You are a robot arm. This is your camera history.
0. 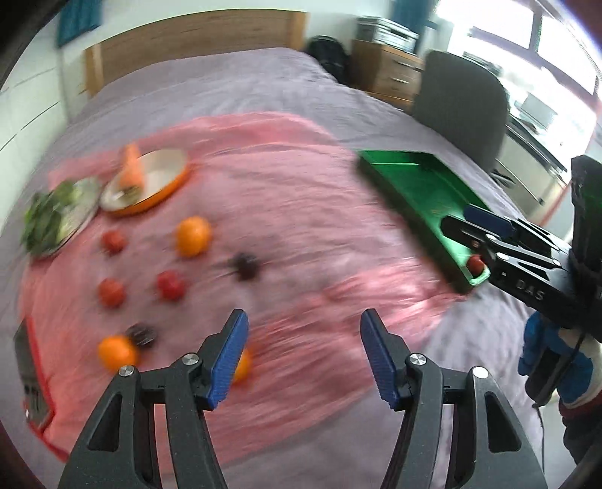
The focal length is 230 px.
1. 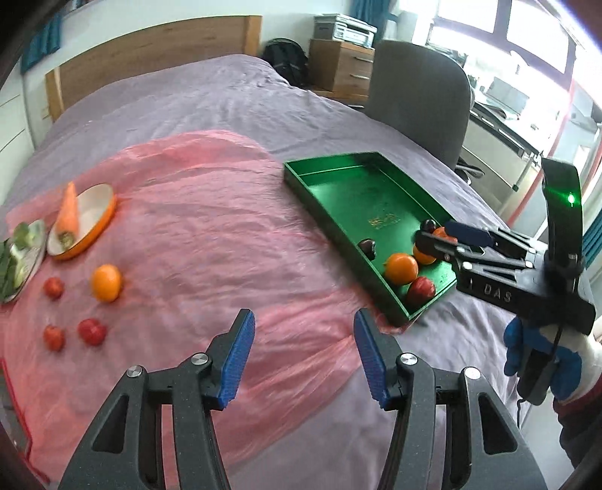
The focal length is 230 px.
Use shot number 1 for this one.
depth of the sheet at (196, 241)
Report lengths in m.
0.256 metres

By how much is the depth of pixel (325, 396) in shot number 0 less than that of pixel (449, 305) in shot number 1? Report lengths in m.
0.085 metres

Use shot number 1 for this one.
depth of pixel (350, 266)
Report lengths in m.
0.277 metres

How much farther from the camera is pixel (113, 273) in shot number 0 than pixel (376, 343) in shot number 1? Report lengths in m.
0.122 metres

